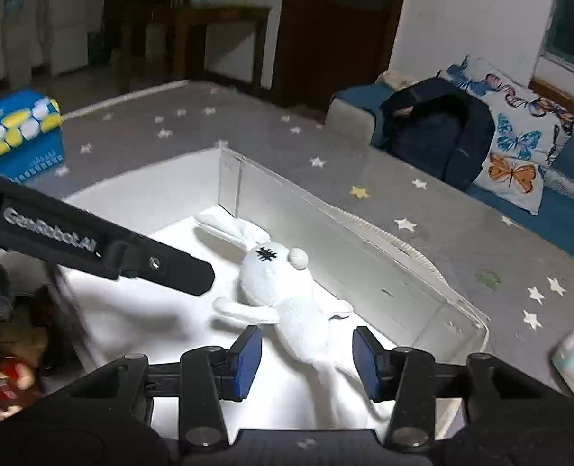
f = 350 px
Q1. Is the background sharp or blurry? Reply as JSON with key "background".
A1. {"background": "blurry"}

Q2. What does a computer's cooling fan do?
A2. It moves air to carry heat away from the components.

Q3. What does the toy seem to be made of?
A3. It seems to be made of soft, fuzzy fabric.

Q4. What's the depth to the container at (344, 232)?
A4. 0.258 m

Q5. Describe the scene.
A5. A black gripper reaches over an open white box with a pale soft toy inside. The box sits on a dark surface decorated with star shapes. Behind it are a chair and some butterfly-patterned fabric.

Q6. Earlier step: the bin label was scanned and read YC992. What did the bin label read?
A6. YC992

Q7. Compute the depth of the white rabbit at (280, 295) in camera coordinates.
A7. 0.234 m

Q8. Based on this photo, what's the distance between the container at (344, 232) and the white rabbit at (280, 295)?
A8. 0.067 m

